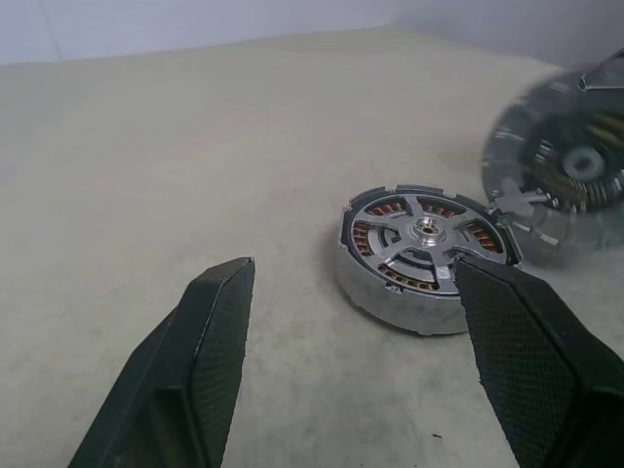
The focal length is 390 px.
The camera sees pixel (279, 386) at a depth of 5.8 in.
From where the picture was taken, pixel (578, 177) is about 7.1 in away.
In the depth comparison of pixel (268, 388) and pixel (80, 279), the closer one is pixel (268, 388).
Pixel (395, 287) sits 6.2 in from the camera.
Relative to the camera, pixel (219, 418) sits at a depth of 2.8 in.
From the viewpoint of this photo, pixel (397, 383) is 6.0 in away.
